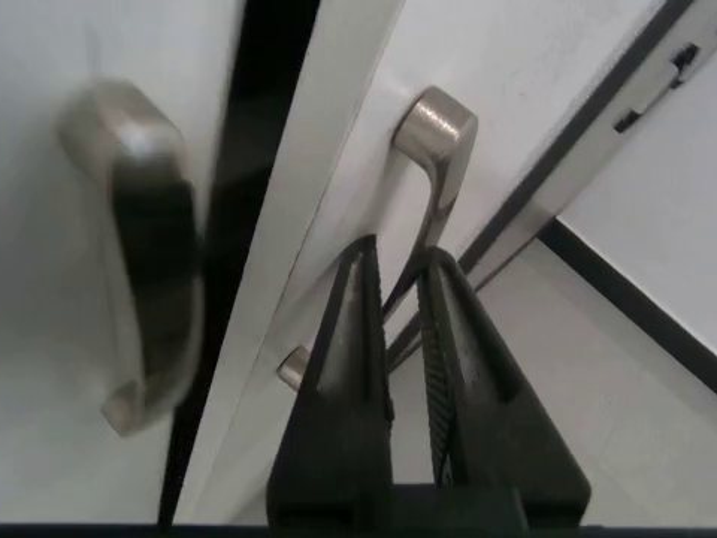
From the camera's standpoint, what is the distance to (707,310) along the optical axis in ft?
2.973

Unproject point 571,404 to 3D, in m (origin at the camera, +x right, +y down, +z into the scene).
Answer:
(0.383, 0.244, 0.864)

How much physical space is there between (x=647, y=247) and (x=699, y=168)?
173 millimetres

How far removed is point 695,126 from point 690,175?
0.280ft

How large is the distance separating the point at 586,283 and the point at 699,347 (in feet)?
0.776

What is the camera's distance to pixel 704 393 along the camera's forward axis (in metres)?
0.926

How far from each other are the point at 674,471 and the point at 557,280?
404mm

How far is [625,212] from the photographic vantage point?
3.029 feet

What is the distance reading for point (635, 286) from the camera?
97.0cm

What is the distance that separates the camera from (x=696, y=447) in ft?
2.802

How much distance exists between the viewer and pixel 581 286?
1.025 m

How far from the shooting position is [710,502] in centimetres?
80.4

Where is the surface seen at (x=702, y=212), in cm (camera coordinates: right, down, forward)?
(60.6, -9.9, 84.3)

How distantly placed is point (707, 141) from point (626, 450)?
0.539 metres

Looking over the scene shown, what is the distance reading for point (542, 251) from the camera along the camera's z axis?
3.459 feet

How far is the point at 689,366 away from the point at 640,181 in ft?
1.266

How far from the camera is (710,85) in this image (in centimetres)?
75.3

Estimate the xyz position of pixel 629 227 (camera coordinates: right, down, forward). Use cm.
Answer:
(52.5, -8.0, 93.2)
